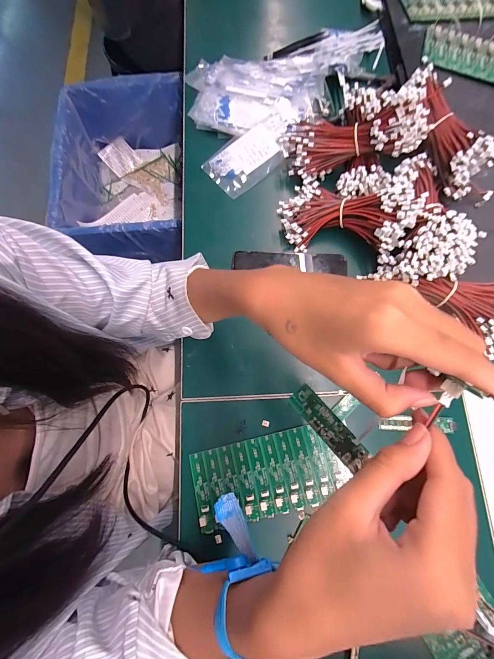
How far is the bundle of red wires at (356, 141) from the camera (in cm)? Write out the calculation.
Edge pixels: (286, 157), (429, 123)
Physical span: about 20.0 cm
Span in pixels = sqrt((429 - 286)^2 + (157 - 123)^2) = 147 px
Focal length: about 300 px
Distance from the camera = focal length * physical span / span in pixels = 300 * 20.0 / 147 = 40.8 cm
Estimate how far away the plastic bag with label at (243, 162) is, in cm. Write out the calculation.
Edge pixels: (213, 181), (285, 122)
Physical span: about 14.2 cm
Span in pixels = sqrt((285 - 213)^2 + (181 - 122)^2) = 93 px
Distance from the camera = focal length * physical span / span in pixels = 300 * 14.2 / 93 = 45.8 cm
